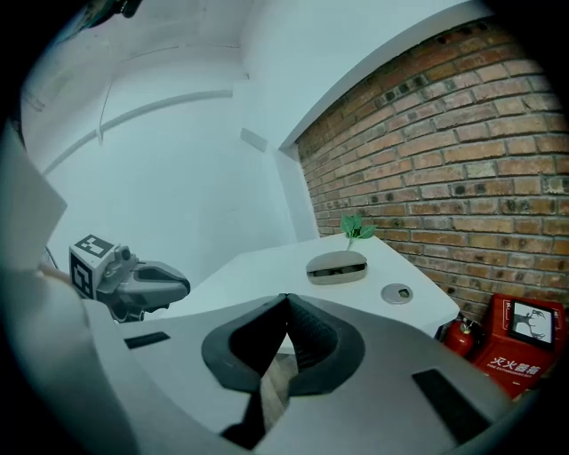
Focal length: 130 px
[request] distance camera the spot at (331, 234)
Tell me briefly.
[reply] I'd estimate 943mm.
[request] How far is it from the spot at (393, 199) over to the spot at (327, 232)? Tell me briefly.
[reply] The distance is about 528mm.
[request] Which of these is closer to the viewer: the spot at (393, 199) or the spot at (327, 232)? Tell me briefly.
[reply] The spot at (393, 199) is closest.
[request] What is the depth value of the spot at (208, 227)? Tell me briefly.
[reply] I'd estimate 835mm.
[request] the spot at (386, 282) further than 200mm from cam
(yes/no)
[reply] yes
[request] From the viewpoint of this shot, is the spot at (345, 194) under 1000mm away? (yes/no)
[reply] yes
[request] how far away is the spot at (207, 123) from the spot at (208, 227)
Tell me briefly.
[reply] Estimated: 810mm.
